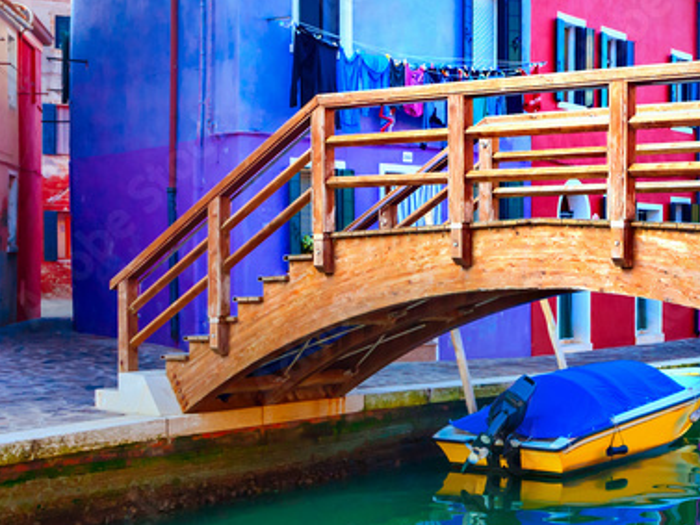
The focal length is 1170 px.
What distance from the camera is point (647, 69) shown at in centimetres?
659

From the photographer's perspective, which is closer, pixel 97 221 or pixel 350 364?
pixel 350 364

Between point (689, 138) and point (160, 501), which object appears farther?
point (689, 138)

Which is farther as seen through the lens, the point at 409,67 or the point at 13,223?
the point at 13,223

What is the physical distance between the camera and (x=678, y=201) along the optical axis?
1984 cm

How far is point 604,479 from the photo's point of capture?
1197cm

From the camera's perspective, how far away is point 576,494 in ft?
37.3

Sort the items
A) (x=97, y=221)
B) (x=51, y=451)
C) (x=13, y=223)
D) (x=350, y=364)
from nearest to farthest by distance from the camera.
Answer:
(x=51, y=451), (x=350, y=364), (x=97, y=221), (x=13, y=223)

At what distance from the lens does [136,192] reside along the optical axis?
57.6 feet

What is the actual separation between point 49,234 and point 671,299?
27776 millimetres

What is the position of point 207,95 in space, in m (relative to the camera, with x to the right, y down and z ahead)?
(-1.78, -2.14, 15.49)

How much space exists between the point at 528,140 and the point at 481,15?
1962mm

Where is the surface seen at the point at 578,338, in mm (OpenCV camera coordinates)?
(3711, 1237, 18645)

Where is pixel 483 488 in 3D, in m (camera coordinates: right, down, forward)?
(1.36, 2.30, 11.75)

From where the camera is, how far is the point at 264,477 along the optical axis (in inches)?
450

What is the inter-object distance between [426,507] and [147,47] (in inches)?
350

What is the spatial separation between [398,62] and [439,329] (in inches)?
241

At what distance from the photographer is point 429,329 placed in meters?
10.6

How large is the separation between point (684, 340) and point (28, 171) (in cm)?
1370

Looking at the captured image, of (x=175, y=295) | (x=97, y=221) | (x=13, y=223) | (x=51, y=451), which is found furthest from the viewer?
(x=13, y=223)

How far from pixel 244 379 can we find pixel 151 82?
7.64 m

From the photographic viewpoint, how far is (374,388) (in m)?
13.0

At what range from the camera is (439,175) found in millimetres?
8077
